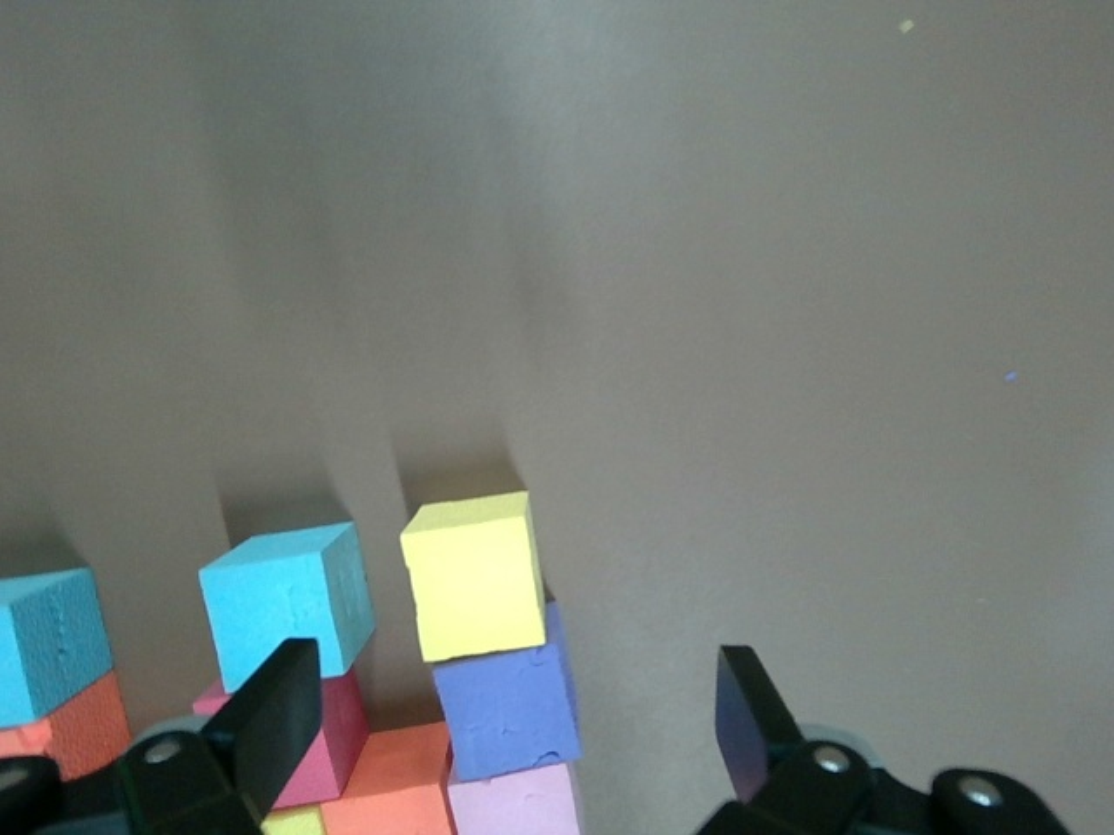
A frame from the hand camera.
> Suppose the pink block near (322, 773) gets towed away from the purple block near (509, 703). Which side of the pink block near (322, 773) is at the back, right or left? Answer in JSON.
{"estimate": "right"}
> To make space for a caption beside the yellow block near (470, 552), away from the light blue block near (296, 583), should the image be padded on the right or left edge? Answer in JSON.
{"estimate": "right"}
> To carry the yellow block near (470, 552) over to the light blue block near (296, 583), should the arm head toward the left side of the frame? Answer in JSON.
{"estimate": "yes"}
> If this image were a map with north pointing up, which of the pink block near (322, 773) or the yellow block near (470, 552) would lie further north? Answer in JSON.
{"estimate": "the yellow block"}
